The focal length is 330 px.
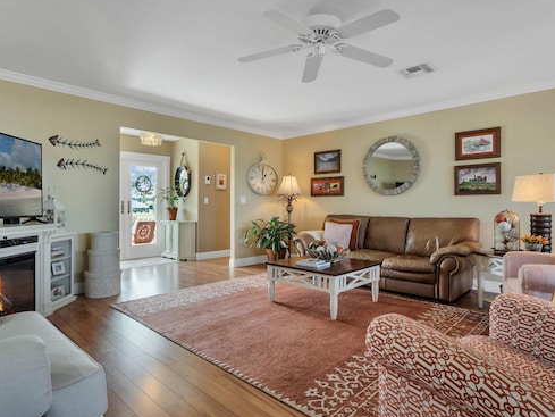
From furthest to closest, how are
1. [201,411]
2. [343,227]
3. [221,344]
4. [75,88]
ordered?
1. [343,227]
2. [75,88]
3. [221,344]
4. [201,411]

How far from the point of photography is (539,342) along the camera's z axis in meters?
1.39

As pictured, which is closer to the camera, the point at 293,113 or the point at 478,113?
the point at 478,113

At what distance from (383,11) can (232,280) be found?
3708 millimetres

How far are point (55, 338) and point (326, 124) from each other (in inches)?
197

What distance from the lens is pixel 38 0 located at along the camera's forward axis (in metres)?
2.15

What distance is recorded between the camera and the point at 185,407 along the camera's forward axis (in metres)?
1.75

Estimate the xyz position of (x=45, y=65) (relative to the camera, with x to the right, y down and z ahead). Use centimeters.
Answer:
(-227, -140, 316)

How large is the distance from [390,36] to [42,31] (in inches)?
109

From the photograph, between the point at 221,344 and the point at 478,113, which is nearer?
the point at 221,344

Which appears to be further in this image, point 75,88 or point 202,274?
point 202,274

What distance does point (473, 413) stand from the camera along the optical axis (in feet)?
3.17

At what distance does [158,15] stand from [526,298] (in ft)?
9.17

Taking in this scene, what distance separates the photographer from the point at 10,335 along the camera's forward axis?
1.47 meters

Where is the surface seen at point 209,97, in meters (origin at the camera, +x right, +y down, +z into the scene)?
(-0.87, -1.41, 4.15)

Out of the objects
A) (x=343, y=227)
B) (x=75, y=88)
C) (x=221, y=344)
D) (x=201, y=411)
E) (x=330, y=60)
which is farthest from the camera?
(x=343, y=227)

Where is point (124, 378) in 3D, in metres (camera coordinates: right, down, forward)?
(-0.96, 1.06, 2.02)

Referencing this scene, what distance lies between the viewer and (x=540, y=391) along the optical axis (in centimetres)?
89

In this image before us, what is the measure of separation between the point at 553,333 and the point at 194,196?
5.85 metres

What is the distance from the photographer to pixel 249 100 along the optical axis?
4.32m

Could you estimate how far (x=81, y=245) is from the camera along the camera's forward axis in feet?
13.0

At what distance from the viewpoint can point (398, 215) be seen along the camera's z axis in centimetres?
493

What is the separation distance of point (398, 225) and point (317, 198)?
173cm
